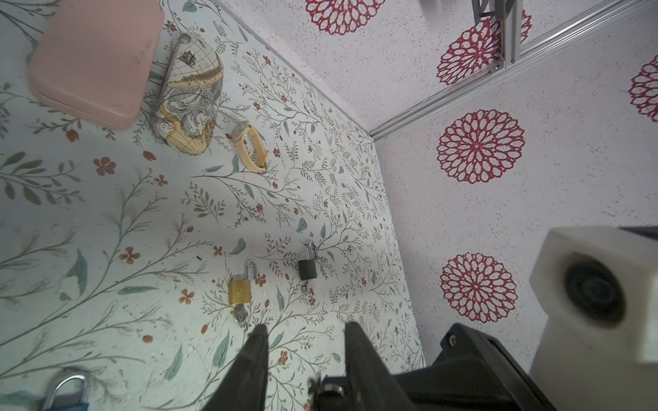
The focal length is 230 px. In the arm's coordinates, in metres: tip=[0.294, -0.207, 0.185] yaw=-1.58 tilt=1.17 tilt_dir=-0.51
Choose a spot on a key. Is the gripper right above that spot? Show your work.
Key: at (240, 314)
Going straight down, the gripper lands at: (150, 333)
Error right in the picture ~ 0.086 m
Error up in the picture ~ 0.017 m
Picture right, in the arm's axes = (cos(yaw), sin(yaw)) = (cos(-1.58), sin(-1.58)) = (-0.009, -1.000)
Picture up, in the arm's axes = (-sin(yaw), cos(yaw)) = (1.000, -0.009)
Move = error right * picture right + error up * picture up = 0.086 * (-0.009, -1.000) + 0.017 * (1.000, -0.009) = (0.016, -0.086) m
Target = tip + move = (0.294, -0.207) + (0.016, -0.086) = (0.310, -0.293) m
Length of the move = sqrt(0.016**2 + (-0.086)**2) = 0.087 m
Lined up (within 0.02 m)? 0.087 >= 0.02, so no
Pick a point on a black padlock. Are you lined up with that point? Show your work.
Black padlock: at (308, 267)
Going straight down, the gripper lands at: (150, 333)
Error right in the picture ~ 0.195 m
Error up in the picture ~ 0.084 m
Picture right, in the arm's axes = (cos(yaw), sin(yaw)) = (cos(-1.58), sin(-1.58)) = (-0.009, -1.000)
Picture up, in the arm's axes = (-sin(yaw), cos(yaw)) = (1.000, -0.009)
Move = error right * picture right + error up * picture up = 0.195 * (-0.009, -1.000) + 0.084 * (1.000, -0.009) = (0.082, -0.196) m
Target = tip + move = (0.294, -0.207) + (0.082, -0.196) = (0.376, -0.403) m
Length of the move = sqrt(0.082**2 + (-0.196)**2) = 0.212 m
Lined up (within 0.02 m)? 0.212 >= 0.02, so no
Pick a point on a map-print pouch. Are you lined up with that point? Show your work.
Map-print pouch: at (191, 95)
Going straight down, the gripper lands at: (150, 333)
Error right in the picture ~ -0.032 m (measured in the arm's xy plane; from this camera angle, the point appears right of the landing spot)
Error up in the picture ~ 0.221 m
Picture right, in the arm's axes = (cos(yaw), sin(yaw)) = (cos(-1.58), sin(-1.58)) = (-0.009, -1.000)
Picture up, in the arm's axes = (-sin(yaw), cos(yaw)) = (1.000, -0.009)
Move = error right * picture right + error up * picture up = -0.032 * (-0.009, -1.000) + 0.221 * (1.000, -0.009) = (0.221, 0.030) m
Target = tip + move = (0.294, -0.207) + (0.221, 0.030) = (0.515, -0.177) m
Length of the move = sqrt(0.221**2 + 0.030**2) = 0.223 m
Lined up (within 0.02 m)? 0.223 >= 0.02, so no
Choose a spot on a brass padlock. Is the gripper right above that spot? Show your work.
Brass padlock: at (241, 289)
Going straight down, the gripper lands at: (150, 333)
Error right in the picture ~ 0.079 m
Error up in the picture ~ 0.042 m
Picture right, in the arm's axes = (cos(yaw), sin(yaw)) = (cos(-1.58), sin(-1.58)) = (-0.009, -1.000)
Picture up, in the arm's axes = (-sin(yaw), cos(yaw)) = (1.000, -0.009)
Move = error right * picture right + error up * picture up = 0.079 * (-0.009, -1.000) + 0.042 * (1.000, -0.009) = (0.041, -0.079) m
Target = tip + move = (0.294, -0.207) + (0.041, -0.079) = (0.335, -0.286) m
Length of the move = sqrt(0.041**2 + (-0.079)**2) = 0.089 m
Lined up (within 0.02 m)? 0.089 >= 0.02, so no
